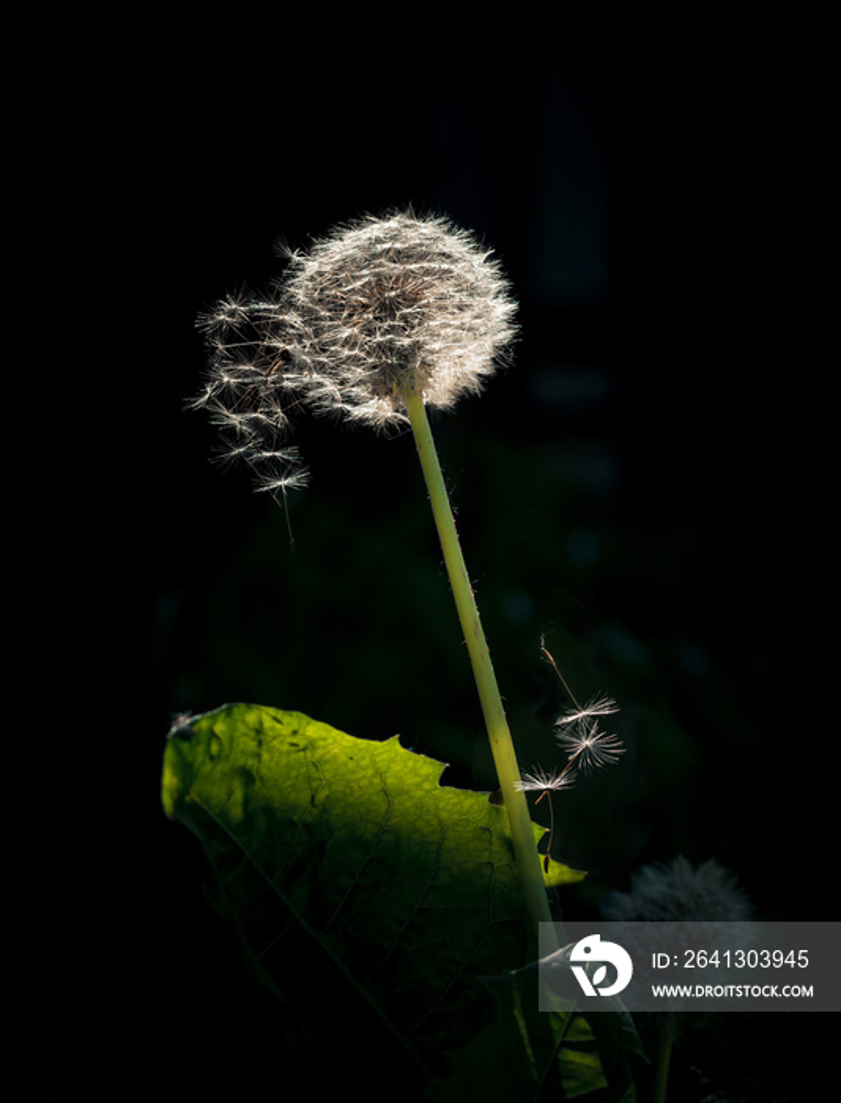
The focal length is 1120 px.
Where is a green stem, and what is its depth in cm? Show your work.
Location: (484, 672)
Edges: (408, 388), (545, 922)
Size in pixels = √((545 − 408)² + (922 − 388)²) = 551 px
Actual size ≈ 10.4 cm
Distance = focal length × actual size ÷ size in pixels = 1120 × 10.4 ÷ 551 = 21.1 cm
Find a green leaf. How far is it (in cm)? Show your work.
Location: (355, 872)
Edges: (181, 727), (493, 1010)
Size in pixels = √((493 − 181)² + (1010 − 727)²) = 421 px
Actual size ≈ 8.4 cm
Distance = focal length × actual size ÷ size in pixels = 1120 × 8.4 ÷ 421 = 22.3 cm
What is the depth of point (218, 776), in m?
0.220
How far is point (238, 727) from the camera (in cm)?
22.2
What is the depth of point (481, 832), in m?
0.227
